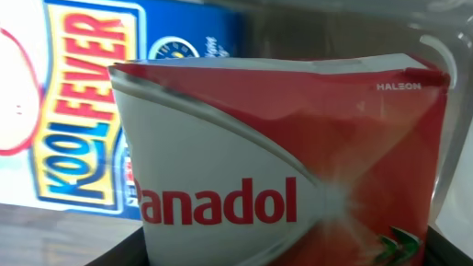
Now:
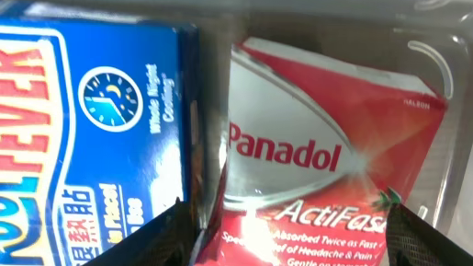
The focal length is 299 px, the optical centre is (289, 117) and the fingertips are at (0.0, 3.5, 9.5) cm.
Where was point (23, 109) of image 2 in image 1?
[104, 66]
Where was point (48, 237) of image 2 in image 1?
[111, 175]
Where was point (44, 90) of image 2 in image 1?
[123, 52]
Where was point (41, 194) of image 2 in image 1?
[110, 139]
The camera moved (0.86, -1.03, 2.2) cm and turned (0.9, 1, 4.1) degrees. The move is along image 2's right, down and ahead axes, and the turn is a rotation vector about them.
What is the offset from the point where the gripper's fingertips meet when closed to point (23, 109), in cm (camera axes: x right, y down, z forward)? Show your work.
Same point in image 1: (104, 66)
Lens distortion: small
Without the rotation = (104, 66) rotated by (-0.9, -1, -4.1) degrees = (94, 84)
Shift in x = 94 - 23 = 71 px
Pixels from centre = 94 - 289 = -195 px
Depth = (focal length * move right - pixels from centre * move ahead) / shift = (299 * 0.86 - (-195) * 2.2) / 71 = (257.14 - (-429)) / 71 = 686.14 / 71 = 9.7 cm
Right of the camera = (x - centre x) * depth / focal length = (23 - 289) * 9.7 / 299 = -8.6 cm
Down from the camera = (y - centre y) * depth / focal length = (109 - 117) * 9.7 / 299 = -0.3 cm
Offset = (right, down, depth) - fingertips = (-8.6, -0.3, 9.7) - (0.0, 3.5, 9.5) = (-8.6, -3.8, 0.2) cm
Would the fingertips close on that exact spot? no
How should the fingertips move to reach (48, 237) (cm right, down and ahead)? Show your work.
Same point in image 1: (111, 175)
Lens distortion: small
Without the rotation = (111, 175) rotated by (-0.9, -1, -4.1) degrees = (108, 193)
Shift in x = 108 - 48 = 60 px
Pixels from centre = 108 - 289 = -181 px
Depth = (focal length * move right - pixels from centre * move ahead) / shift = (299 * 0.86 - (-181) * 2.2) / 60 = (257.14 - (-398.2)) / 60 = 655.34 / 60 = 10.9 cm
Right of the camera = (x - centre x) * depth / focal length = (48 - 289) * 10.9 / 299 = -8.8 cm
Down from the camera = (y - centre y) * depth / focal length = (237 - 117) * 10.9 / 299 = 4.4 cm
Offset = (right, down, depth) - fingertips = (-8.8, 4.4, 10.9) - (0.0, 3.5, 9.5) = (-8.8, 0.9, 1.4) cm
Would the fingertips close on that exact spot? no
